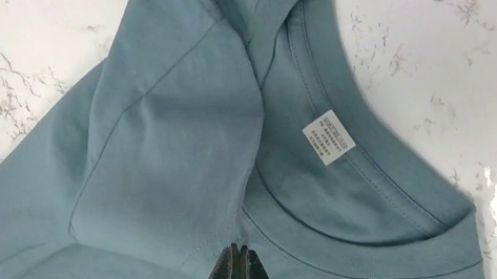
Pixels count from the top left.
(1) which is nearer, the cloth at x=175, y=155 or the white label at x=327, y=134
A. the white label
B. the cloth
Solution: A.
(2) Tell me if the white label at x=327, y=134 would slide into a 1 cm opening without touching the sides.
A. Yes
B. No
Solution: B.
